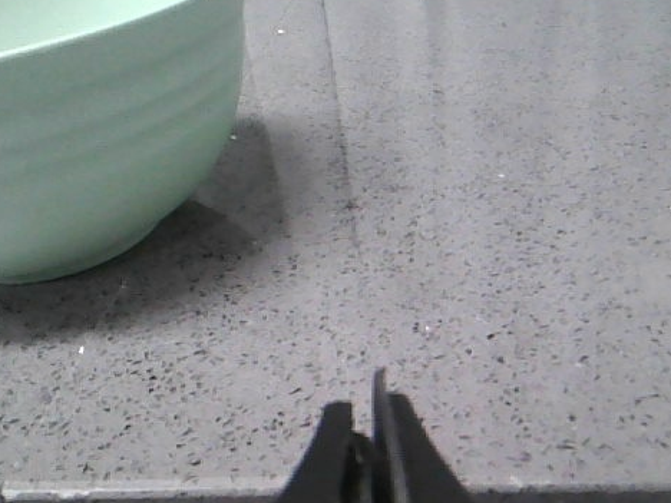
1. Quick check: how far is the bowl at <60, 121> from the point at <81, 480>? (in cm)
The estimated distance from the point at <81, 480> to the bowl at <60, 121> is 10.0 cm.
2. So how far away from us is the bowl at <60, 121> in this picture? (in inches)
From where the picture was taken, the bowl at <60, 121> is about 8.0 in away.
